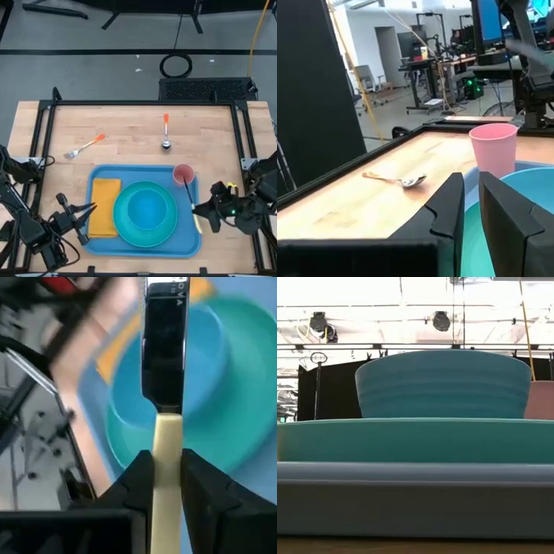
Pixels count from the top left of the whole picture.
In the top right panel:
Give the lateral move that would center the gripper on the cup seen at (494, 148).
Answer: 73 millimetres to the right
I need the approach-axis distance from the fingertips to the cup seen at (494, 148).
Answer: approximately 299 millimetres
